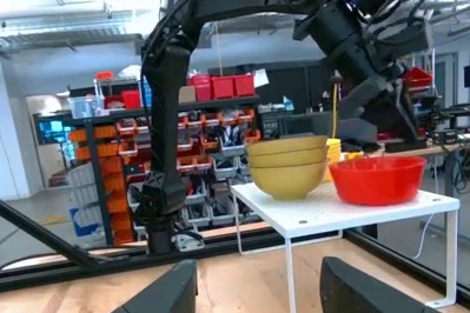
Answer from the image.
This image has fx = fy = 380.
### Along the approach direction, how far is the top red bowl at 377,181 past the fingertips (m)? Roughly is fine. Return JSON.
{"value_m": 0.35}

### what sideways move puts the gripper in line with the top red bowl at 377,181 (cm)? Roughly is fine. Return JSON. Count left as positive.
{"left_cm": -18}

